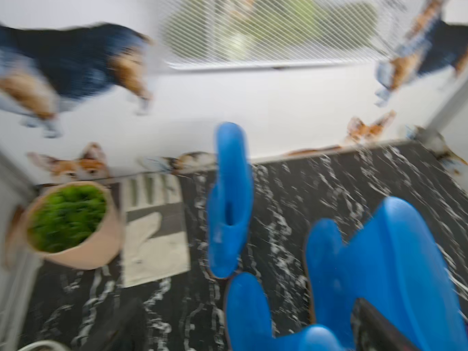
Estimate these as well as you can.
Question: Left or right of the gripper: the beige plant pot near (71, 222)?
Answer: left

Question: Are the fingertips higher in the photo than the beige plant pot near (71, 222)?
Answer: No.

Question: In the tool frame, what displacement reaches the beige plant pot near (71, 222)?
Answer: 30.8 centimetres to the left / 15.1 centimetres down / 26.2 centimetres forward.

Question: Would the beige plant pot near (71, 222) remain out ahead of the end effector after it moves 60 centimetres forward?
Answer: No.

